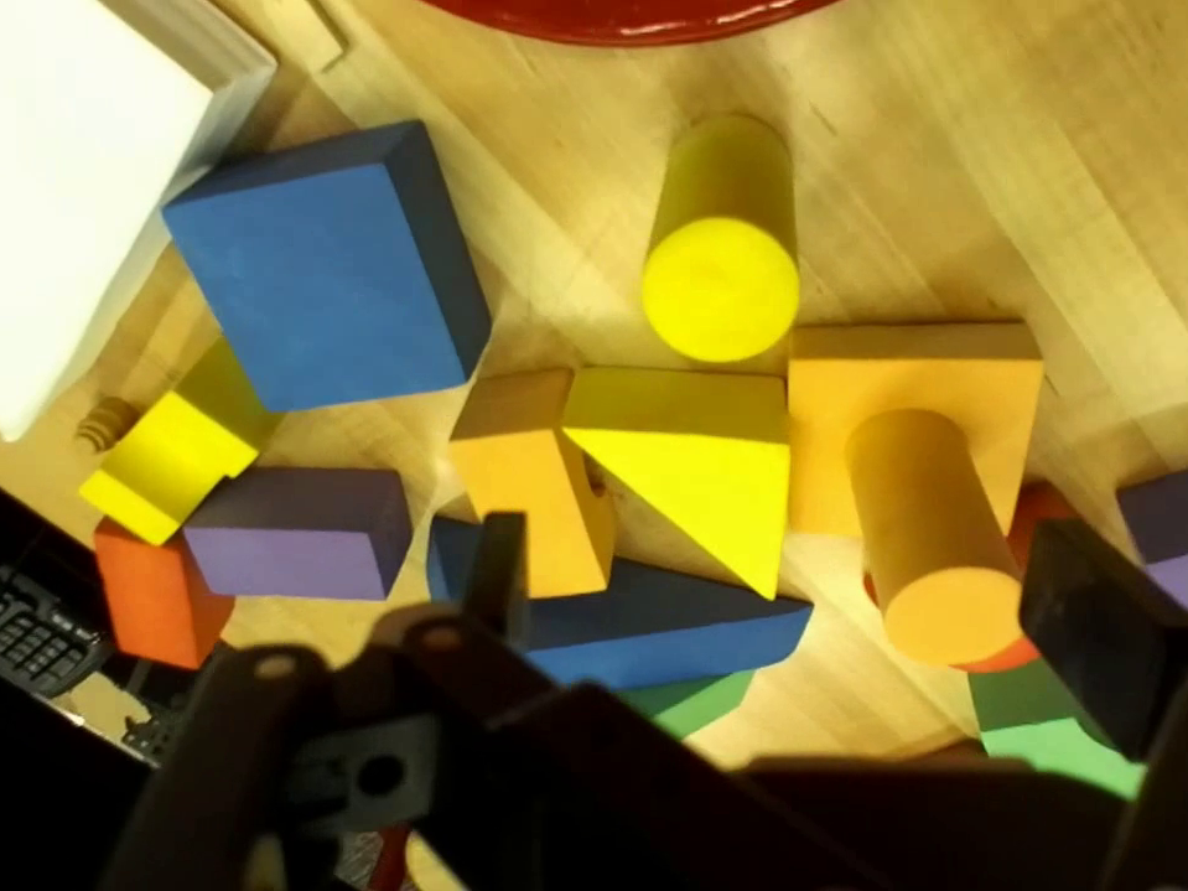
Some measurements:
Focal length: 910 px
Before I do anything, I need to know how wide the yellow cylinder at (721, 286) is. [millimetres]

34mm, roughly.

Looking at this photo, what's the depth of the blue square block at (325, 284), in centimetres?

I'd estimate 27.4cm.

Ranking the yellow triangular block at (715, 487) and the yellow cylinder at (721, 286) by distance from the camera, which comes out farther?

The yellow triangular block, it's more distant.

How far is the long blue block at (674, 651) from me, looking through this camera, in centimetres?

36.5cm or so.

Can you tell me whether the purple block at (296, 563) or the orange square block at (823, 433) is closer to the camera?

It's the orange square block.

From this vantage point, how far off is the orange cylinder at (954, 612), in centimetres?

I'd say 24.3cm.

